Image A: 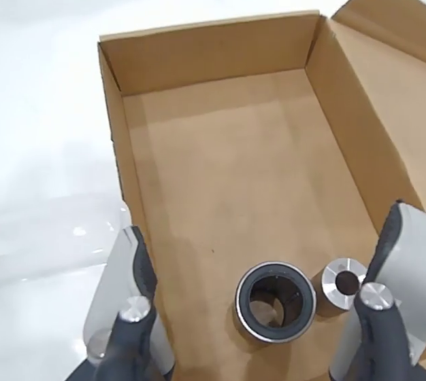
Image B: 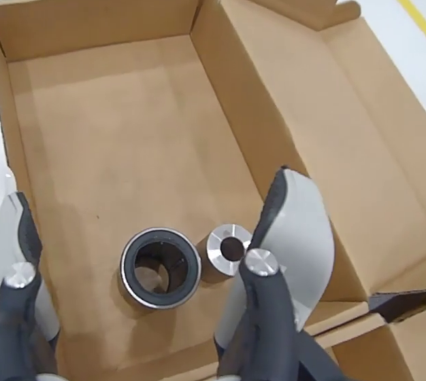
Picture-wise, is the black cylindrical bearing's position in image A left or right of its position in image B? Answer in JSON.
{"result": "right"}

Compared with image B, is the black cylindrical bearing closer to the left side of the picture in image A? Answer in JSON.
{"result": "no"}

